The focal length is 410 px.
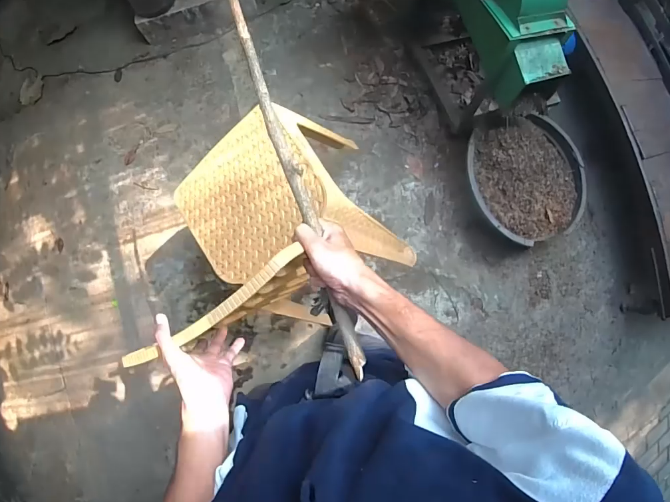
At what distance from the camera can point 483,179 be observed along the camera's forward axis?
56.80 inches

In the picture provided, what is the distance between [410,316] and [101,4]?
7.690 ft

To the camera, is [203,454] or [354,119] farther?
[354,119]

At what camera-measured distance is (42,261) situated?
1525 mm

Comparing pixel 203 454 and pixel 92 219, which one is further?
pixel 92 219

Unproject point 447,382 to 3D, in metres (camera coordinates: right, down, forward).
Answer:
(0.138, 0.152, 0.453)

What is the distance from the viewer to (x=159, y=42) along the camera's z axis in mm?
1654

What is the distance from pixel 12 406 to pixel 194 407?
1793mm

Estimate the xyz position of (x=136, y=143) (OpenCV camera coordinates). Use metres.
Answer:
(-0.872, -0.488, 1.629)

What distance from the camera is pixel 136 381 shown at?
4.782 feet

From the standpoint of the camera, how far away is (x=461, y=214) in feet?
5.416

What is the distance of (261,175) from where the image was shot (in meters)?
0.932

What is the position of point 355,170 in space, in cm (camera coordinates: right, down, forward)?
(9.0, -32.7, 165.1)

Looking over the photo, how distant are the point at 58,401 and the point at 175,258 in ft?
2.967

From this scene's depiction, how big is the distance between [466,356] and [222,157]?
0.770 meters

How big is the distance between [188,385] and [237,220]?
0.542 metres

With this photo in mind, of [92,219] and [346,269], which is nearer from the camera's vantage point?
[346,269]

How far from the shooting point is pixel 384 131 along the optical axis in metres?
1.668

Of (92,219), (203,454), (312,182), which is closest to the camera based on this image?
(203,454)

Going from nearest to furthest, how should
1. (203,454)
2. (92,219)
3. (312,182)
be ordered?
(203,454)
(312,182)
(92,219)

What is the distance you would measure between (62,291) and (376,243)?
4.551 ft

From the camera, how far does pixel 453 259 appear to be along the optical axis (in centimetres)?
161.5

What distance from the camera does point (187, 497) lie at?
1.366 ft
